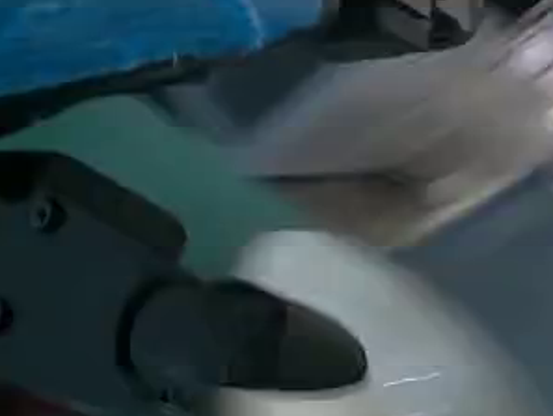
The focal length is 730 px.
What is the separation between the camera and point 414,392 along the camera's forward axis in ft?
1.514

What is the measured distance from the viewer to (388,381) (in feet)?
1.517

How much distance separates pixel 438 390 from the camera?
1.513 ft

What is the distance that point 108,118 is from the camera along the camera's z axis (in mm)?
427

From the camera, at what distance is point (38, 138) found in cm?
36.2

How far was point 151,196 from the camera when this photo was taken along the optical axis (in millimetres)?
414

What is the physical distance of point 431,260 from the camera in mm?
1372
